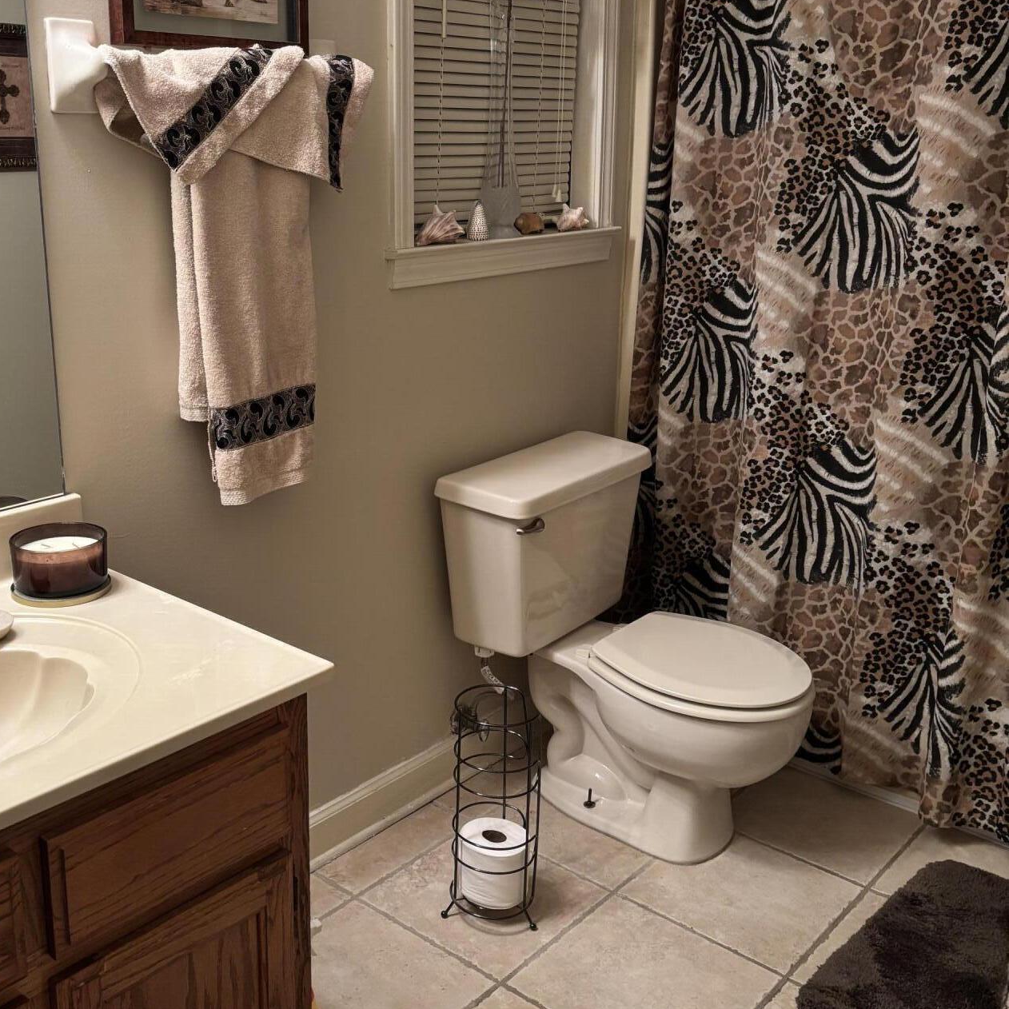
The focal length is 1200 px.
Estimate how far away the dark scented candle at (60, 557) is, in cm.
164.9
